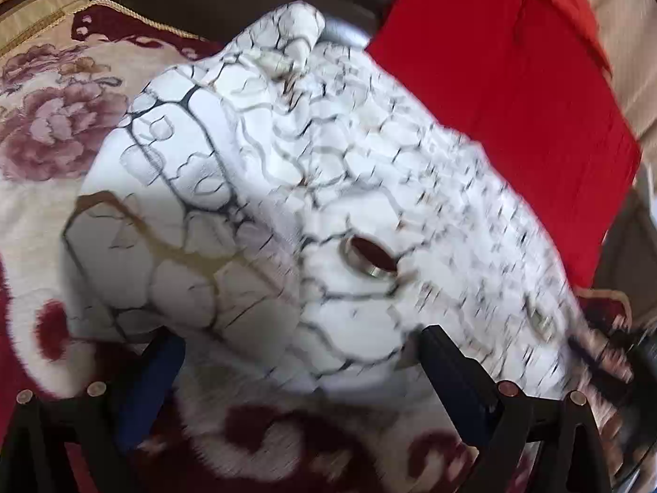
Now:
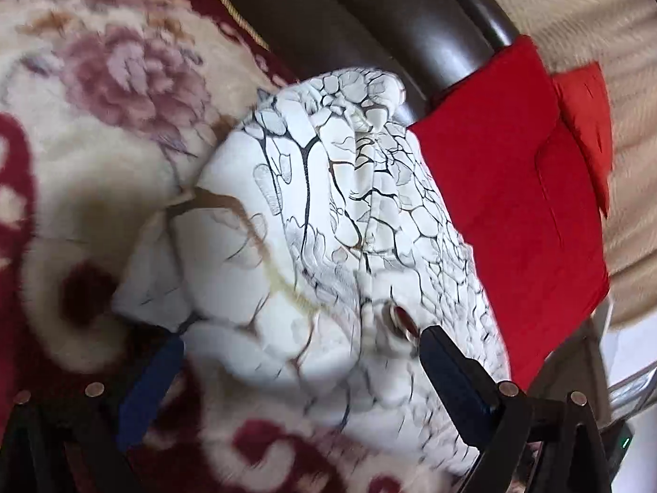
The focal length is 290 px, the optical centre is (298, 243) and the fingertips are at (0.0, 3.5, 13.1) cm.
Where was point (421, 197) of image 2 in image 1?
[388, 110]
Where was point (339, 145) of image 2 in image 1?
[241, 92]
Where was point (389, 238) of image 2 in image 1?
[336, 164]
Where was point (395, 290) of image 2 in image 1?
[356, 218]
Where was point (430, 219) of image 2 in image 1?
[405, 129]
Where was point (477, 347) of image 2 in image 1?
[510, 254]
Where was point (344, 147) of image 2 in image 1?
[250, 92]
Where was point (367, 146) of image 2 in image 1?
[297, 82]
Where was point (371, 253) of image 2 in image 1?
[319, 187]
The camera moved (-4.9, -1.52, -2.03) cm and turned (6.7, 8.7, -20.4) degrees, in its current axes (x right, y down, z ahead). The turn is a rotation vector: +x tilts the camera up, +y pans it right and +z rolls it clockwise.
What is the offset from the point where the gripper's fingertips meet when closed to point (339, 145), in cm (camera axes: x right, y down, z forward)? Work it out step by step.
Same point in image 1: (241, 92)
Lens distortion: large, but it has little effect on this depth
With the camera's turn undone = (241, 92) rotated by (-6.7, -8.7, 20.4) degrees = (249, 111)
Shift in x = 249 − 339 = -90 px
Pixels from centre = 249 − 298 = -49 px
Depth = (focal length × move right − pixels from centre × move ahead) ÷ shift = (290 × (-4.9) − (-49) × (-2.03)) ÷ (-90) = (-1421 − 99.47) ÷ (-90) = -1520.47 ÷ (-90) = 16.9 cm
Right of the camera ≈ 2.5 cm
Down from the camera ≈ -6.0 cm
From the fingertips = (right, down, depth) − fingertips = (2.5, -6.0, 16.9) − (0.0, 3.5, 13.1) = (2.5, -9.5, 3.8) cm
Between the fingers? no
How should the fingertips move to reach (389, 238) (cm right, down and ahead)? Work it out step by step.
Same point in image 1: (336, 164)
Lens distortion: small
With the camera's turn undone = (336, 164) rotated by (-6.7, -8.7, 20.4) degrees = (311, 209)
Shift in x = 311 − 389 = -78 px
Pixels from centre = 311 − 298 = 13 px
Depth = (focal length × move right − pixels from centre × move ahead) ÷ shift = (290 × (-4.9) − 13 × (-2.03)) ÷ (-78) = (-1421 − (-26.39)) ÷ (-78) = -1394.61 ÷ (-78) = 17.9 cm
Right of the camera = (x − centre x) × depth ÷ focal length = (389 − 298) × 17.9 ÷ 290 = 5.6 cm
Down from the camera = (y − centre y) × depth ÷ focal length = (238 − 243) × 17.9 ÷ 290 = -0.3 cm
From the fingertips = (right, down, depth) − fingertips = (5.6, -0.3, 17.9) − (0.0, 3.5, 13.1) = (5.6, -3.8, 4.8) cm
Between the fingers? no
